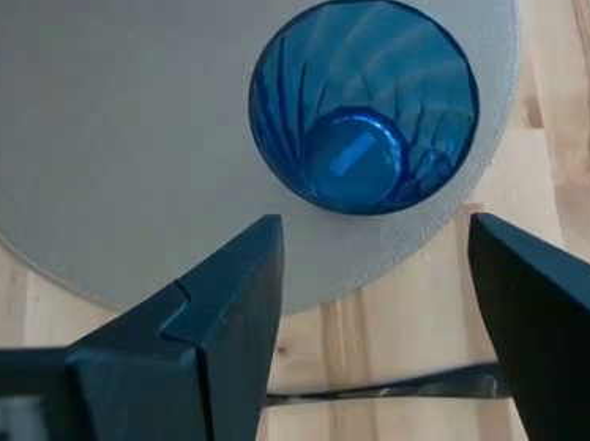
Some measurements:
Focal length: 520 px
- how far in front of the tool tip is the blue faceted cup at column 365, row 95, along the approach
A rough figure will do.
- 19 cm
